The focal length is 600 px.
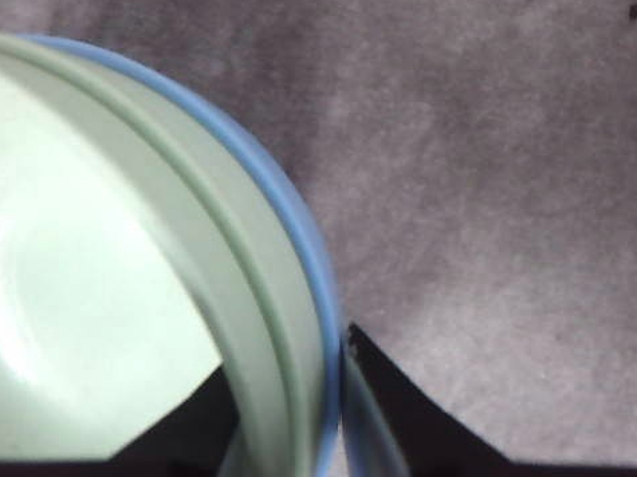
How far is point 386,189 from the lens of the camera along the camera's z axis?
0.169 metres

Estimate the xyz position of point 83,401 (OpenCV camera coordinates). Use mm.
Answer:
(-65, 45, 167)

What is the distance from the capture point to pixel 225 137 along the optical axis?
0.121m

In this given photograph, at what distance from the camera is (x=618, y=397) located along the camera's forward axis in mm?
166

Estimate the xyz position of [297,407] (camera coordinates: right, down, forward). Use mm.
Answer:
(-4, 28, 101)

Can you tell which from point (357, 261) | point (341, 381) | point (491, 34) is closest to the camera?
point (341, 381)

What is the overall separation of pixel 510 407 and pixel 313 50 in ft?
0.375

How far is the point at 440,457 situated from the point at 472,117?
0.335 feet

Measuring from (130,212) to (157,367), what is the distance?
0.093 m

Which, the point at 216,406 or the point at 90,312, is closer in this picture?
the point at 216,406

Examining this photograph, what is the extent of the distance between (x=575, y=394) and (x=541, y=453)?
0.020 metres

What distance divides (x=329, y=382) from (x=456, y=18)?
98 millimetres

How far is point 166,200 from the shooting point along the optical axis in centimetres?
8.7

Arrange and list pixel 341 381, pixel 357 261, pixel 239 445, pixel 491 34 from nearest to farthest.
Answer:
pixel 239 445 < pixel 341 381 < pixel 491 34 < pixel 357 261

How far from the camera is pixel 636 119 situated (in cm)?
15.1

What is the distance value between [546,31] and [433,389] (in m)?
0.102

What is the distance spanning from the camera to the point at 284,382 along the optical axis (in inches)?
3.91

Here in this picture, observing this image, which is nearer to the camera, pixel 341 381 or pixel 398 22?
pixel 341 381

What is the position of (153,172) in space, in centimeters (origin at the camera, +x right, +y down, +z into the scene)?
(-2.4, -1.0, 8.9)

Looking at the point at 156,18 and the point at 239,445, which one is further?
the point at 156,18

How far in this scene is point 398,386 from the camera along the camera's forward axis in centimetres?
10.3

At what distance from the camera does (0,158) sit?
145 millimetres

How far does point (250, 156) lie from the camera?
0.121m
